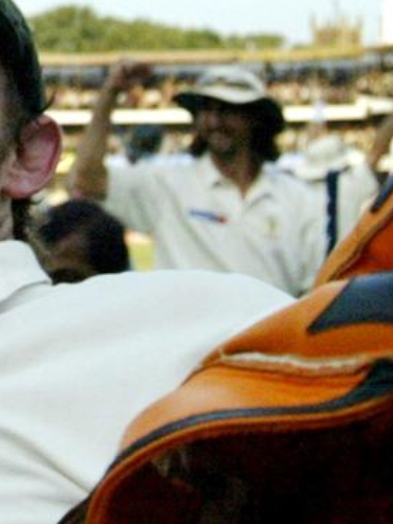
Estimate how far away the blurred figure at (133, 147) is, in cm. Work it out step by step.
Edges: (108, 157), (162, 144)
Physical span ≈ 33.4 cm
Span in pixels = √((162 - 108)² + (157 - 144)²) = 56 px
Focal length ≈ 1680 px
Distance from the camera = focal length × physical span / span in pixels = 1680 × 33.4 / 56 = 1002.0 cm
